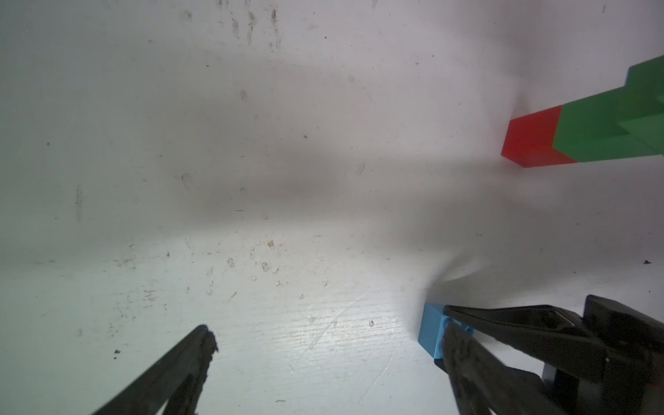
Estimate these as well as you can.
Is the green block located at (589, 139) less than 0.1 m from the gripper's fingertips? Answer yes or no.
No.
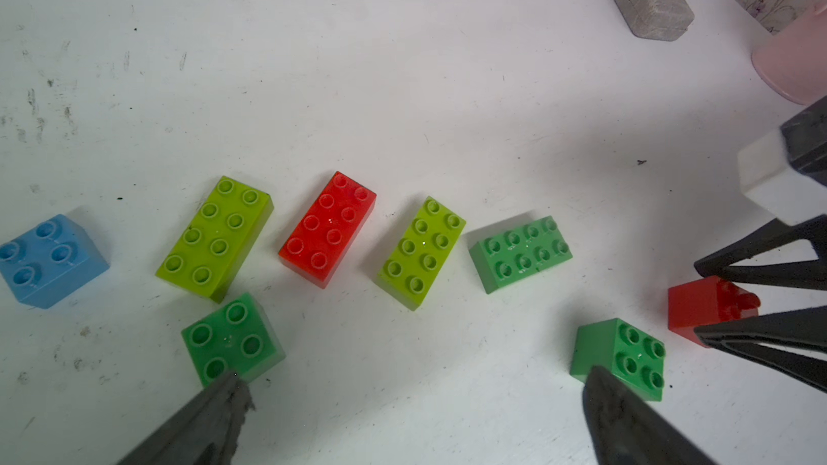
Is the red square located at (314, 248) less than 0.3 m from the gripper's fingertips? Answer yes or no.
Yes.
